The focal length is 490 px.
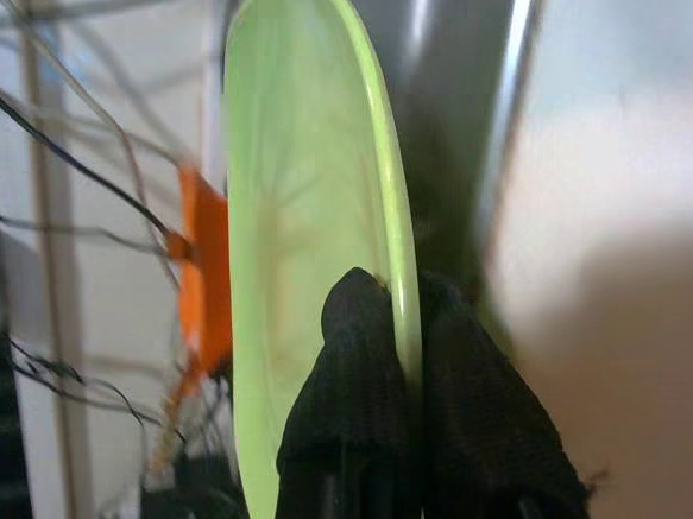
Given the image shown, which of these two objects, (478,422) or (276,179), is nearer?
(478,422)

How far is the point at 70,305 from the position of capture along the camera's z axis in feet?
1.841

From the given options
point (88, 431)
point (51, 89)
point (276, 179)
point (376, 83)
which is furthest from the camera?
point (88, 431)

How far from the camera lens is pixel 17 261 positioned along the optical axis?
0.508 meters

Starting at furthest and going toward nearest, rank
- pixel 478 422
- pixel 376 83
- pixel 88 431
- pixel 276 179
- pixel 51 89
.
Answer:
pixel 88 431 → pixel 51 89 → pixel 276 179 → pixel 376 83 → pixel 478 422

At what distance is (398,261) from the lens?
73 mm

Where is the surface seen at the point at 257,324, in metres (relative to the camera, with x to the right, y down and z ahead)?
(-0.045, 0.034, 0.243)

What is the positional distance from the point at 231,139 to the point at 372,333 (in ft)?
0.602

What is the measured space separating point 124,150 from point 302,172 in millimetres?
417

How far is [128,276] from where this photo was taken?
56.4cm

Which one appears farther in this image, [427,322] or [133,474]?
[133,474]

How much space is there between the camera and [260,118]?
20.4 cm

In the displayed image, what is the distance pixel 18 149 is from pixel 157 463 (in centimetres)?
42.5

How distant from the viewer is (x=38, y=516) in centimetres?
62.8

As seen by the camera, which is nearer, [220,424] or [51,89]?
[51,89]

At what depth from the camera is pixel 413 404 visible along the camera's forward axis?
6.8 cm

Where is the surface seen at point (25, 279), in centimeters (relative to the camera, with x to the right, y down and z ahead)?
(-34.3, 2.2, 51.7)

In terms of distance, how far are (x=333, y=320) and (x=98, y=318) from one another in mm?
580

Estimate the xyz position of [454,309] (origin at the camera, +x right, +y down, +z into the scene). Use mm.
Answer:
(17, 8, 73)

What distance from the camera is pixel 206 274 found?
1.077ft

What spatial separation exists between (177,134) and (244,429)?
0.404 metres

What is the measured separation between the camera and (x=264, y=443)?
22.5 cm
